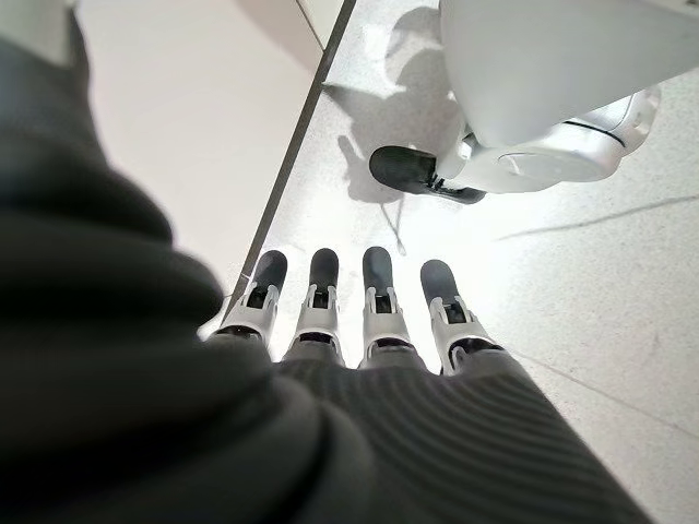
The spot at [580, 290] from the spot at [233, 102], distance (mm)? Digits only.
535
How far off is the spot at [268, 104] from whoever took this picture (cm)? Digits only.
38.6
